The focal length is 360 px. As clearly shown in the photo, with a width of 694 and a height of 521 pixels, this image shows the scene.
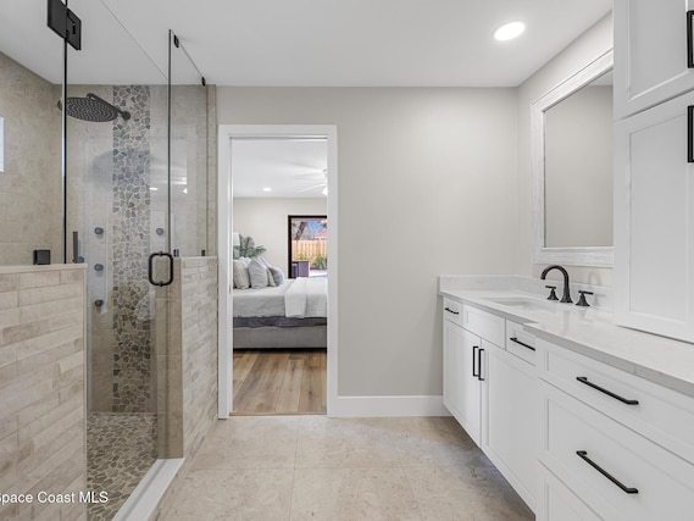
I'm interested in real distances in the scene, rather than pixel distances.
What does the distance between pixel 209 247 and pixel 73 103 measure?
1.53 meters

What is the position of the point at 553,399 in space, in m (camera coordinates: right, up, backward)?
(0.72, -0.49, -1.28)

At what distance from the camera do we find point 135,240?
5.65 ft

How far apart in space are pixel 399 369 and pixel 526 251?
1.28 metres

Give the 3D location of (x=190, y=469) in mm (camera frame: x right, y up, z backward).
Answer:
(-914, -1218, -2042)

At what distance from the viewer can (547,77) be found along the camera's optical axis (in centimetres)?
243

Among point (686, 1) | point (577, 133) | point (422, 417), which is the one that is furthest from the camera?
point (422, 417)

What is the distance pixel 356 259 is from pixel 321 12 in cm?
157

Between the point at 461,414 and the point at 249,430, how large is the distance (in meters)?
1.46

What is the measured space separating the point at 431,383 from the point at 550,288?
109 centimetres

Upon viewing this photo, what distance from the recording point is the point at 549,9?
190 centimetres

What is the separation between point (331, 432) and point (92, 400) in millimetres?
1585

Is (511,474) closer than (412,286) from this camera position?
Yes

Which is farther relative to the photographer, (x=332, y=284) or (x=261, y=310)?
(x=261, y=310)

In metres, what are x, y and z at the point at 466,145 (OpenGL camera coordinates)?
(0.92, 0.88, -2.78)

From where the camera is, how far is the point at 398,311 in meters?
2.75

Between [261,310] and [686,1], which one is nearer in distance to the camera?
[686,1]

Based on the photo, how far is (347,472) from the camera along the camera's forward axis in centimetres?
204

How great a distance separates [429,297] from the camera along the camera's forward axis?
2761 mm

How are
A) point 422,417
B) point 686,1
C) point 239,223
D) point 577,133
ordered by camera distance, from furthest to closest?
1. point 239,223
2. point 422,417
3. point 577,133
4. point 686,1

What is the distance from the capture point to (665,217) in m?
1.21

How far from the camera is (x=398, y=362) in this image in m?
2.75

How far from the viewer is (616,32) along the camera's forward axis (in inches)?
56.5
